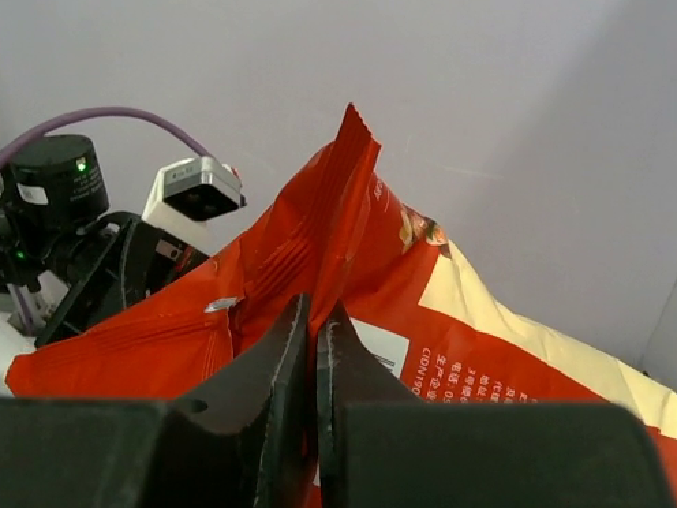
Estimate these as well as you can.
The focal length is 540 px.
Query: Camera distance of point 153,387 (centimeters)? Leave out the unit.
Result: 17.4
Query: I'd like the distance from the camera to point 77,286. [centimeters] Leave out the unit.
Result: 32.7
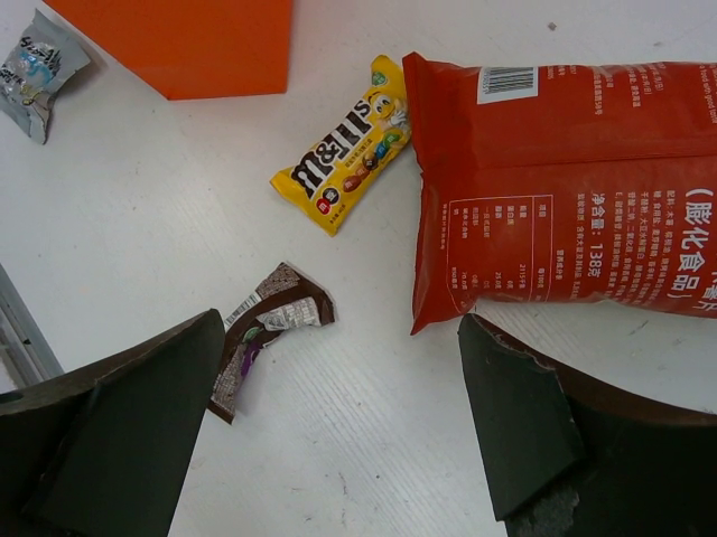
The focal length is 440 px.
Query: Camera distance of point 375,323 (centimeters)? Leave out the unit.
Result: 32.5
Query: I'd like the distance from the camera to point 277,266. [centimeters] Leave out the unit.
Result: 33.7
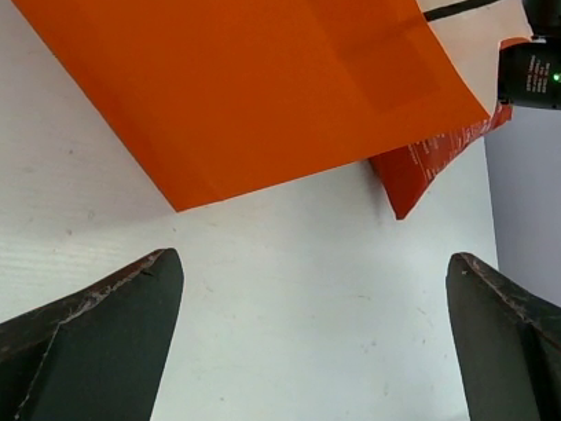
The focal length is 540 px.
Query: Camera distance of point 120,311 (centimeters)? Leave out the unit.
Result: 11.2
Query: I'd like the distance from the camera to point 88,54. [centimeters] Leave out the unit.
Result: 36.4
